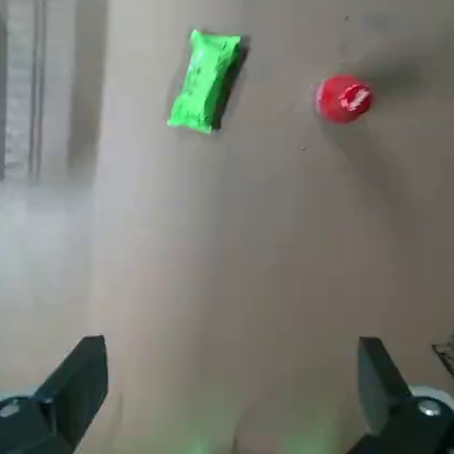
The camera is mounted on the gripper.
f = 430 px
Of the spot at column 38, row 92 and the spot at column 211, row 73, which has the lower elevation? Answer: spot at column 38, row 92
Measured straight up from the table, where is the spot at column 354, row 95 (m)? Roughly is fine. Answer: 0.18
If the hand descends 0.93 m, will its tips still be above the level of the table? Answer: No.
